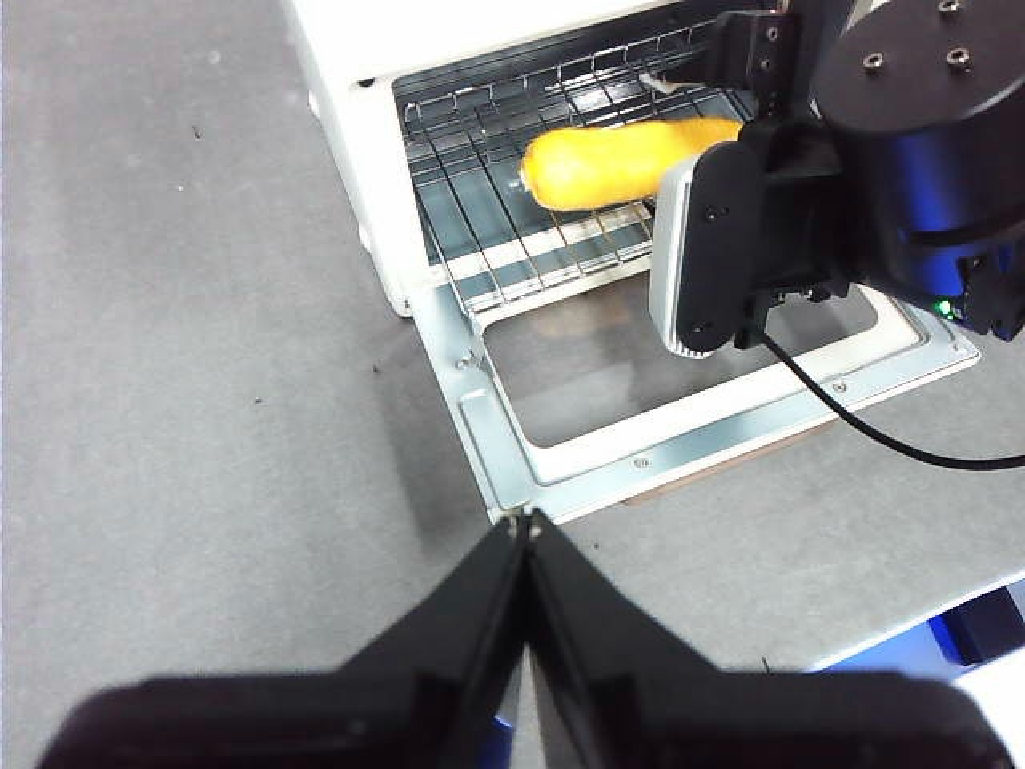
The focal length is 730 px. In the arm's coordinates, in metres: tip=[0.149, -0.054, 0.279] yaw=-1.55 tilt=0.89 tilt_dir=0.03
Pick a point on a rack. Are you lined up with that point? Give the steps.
Rack: pixel (481, 209)
Where the gripper would land, going straight down: (537, 729)
Error right in the picture ≈ -0.031 m
Error up in the picture ≈ 0.287 m
Picture right, in the arm's axes = (cos(yaw), sin(yaw)) = (cos(-1.55), sin(-1.55)) = (0.021, -1.000)
Picture up, in the arm's axes = (-sin(yaw), cos(yaw)) = (1.000, 0.021)
Move = error right · picture right + error up · picture up = -0.031 · (0.021, -1.000) + 0.287 · (1.000, 0.021) = (0.286, 0.037) m
Target = tip + move = (0.149, -0.054) + (0.286, 0.037) = (0.435, -0.017) m
Length of the move = √(0.286² + 0.037²) = 0.288 m
Lined up (within 0.02 m)? 0.288 ≥ 0.02, so no
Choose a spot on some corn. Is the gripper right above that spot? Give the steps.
Corn: pixel (617, 161)
Where the gripper would land, going straight down: (537, 729)
Error right in the picture ≈ 0.047 m
Error up in the picture ≈ 0.265 m
Picture right, in the arm's axes = (cos(yaw), sin(yaw)) = (cos(-1.55), sin(-1.55)) = (0.021, -1.000)
Picture up, in the arm's axes = (-sin(yaw), cos(yaw)) = (1.000, 0.021)
Move = error right · picture right + error up · picture up = 0.047 · (0.021, -1.000) + 0.265 · (1.000, 0.021) = (0.266, -0.041) m
Target = tip + move = (0.149, -0.054) + (0.266, -0.041) = (0.415, -0.095) m
Length of the move = √(0.266² + (-0.041)²) = 0.269 m
Lined up (within 0.02 m)? 0.269 ≥ 0.02, so no
